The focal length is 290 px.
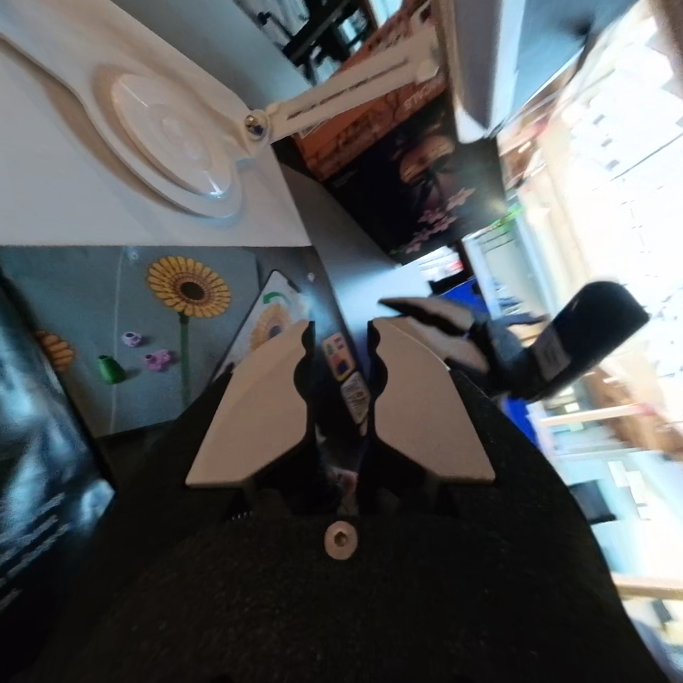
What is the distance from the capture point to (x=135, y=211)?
0.128 metres

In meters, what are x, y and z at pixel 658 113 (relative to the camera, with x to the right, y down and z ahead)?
(3.422, -2.462, 3.092)

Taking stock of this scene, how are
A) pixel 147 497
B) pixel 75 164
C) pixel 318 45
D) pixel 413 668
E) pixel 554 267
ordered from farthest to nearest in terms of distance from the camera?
1. pixel 554 267
2. pixel 318 45
3. pixel 75 164
4. pixel 147 497
5. pixel 413 668

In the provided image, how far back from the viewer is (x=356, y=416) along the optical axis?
0.768ft

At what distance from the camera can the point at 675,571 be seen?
10.312 feet

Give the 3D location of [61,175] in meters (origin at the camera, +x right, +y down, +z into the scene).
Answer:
(-0.106, -0.063, 0.108)

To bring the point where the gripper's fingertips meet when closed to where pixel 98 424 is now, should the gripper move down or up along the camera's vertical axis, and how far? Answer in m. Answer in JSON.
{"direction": "down", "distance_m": 0.037}

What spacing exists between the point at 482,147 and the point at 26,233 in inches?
15.57

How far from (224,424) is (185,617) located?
4.0 cm

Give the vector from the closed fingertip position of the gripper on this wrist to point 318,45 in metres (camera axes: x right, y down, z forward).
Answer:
(-0.170, -2.179, 1.976)

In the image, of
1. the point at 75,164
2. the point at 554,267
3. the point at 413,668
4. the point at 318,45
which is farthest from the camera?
the point at 554,267

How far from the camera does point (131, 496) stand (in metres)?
0.061

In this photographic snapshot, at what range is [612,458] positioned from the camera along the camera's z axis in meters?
4.038

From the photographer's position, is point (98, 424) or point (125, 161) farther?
point (125, 161)

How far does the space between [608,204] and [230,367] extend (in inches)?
218.65

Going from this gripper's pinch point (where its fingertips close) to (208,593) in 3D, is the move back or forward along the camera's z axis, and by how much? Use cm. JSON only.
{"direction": "back", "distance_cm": 10.0}

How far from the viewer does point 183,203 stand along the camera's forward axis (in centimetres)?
14.7

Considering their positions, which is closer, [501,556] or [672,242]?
[501,556]

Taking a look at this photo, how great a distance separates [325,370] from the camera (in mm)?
217

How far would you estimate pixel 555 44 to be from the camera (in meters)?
0.157

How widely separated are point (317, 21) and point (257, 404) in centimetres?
258.9

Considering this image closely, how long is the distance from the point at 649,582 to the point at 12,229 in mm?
5236

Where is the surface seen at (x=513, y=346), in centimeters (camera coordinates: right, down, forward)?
(15.1, 0.5, 25.2)

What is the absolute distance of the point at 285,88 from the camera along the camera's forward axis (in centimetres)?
34.2

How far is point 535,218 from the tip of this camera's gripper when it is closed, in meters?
5.908

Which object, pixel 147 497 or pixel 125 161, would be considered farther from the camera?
pixel 125 161

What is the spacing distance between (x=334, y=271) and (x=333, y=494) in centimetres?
20.0
